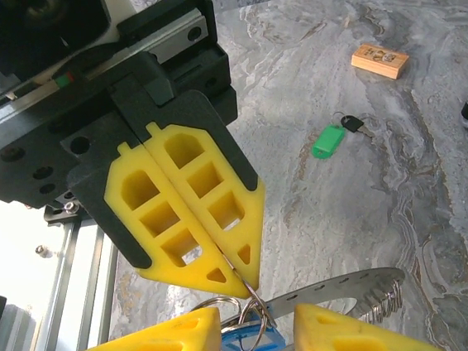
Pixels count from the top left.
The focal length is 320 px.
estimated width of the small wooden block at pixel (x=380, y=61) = 3 centimeters
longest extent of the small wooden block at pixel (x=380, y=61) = 6 centimeters
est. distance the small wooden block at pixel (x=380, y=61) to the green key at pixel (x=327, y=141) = 13 centimeters
